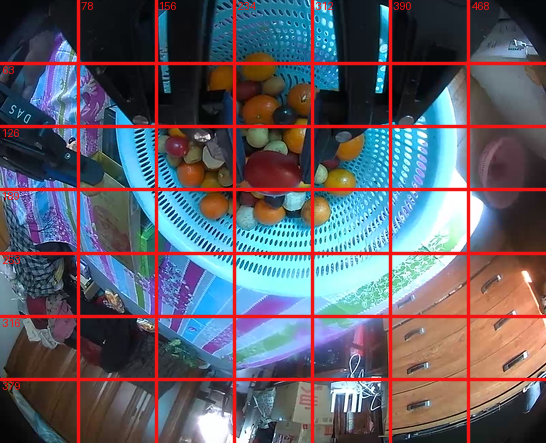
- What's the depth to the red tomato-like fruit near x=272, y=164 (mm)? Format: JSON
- {"result_mm": 105}
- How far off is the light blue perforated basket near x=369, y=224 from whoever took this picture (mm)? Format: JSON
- {"result_mm": 218}
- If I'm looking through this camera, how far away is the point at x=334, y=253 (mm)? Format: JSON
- {"result_mm": 243}
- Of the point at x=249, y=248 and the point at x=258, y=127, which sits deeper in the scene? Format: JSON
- {"result": "point at x=249, y=248"}
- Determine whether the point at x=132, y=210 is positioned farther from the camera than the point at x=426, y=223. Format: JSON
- {"result": true}
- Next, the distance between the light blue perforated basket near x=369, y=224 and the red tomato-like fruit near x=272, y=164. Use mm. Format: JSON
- {"result_mm": 158}
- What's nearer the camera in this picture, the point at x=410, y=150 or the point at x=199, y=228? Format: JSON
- {"result": "point at x=410, y=150"}
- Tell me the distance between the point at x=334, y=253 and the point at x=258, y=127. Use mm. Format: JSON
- {"result_mm": 167}
